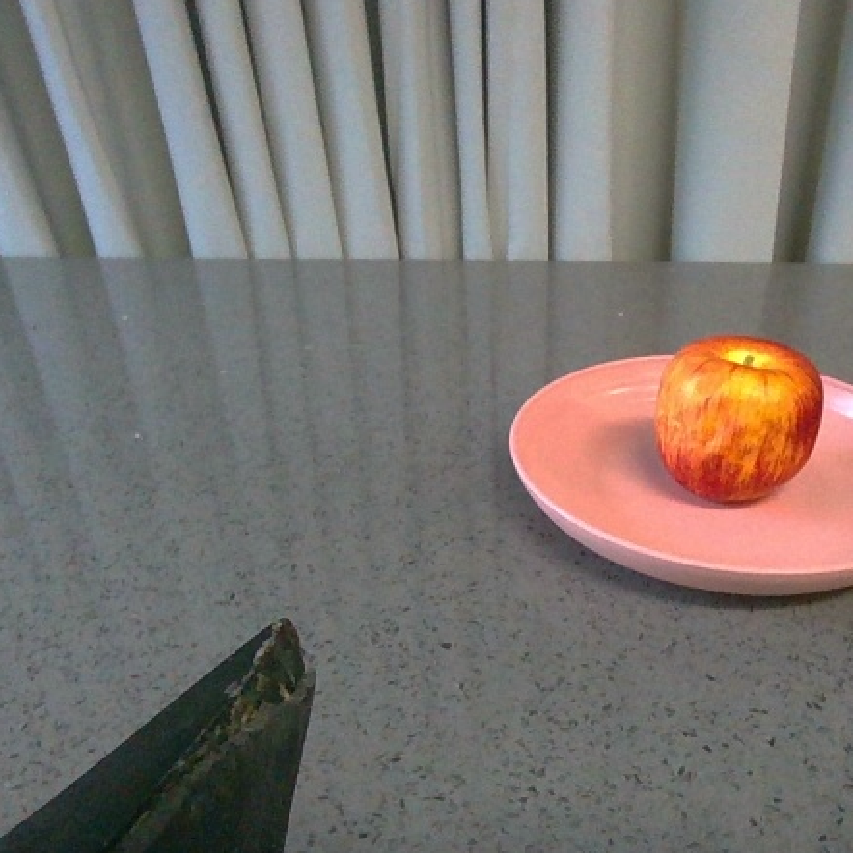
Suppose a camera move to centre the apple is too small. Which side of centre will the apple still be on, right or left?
right
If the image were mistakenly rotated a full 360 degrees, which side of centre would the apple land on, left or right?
right
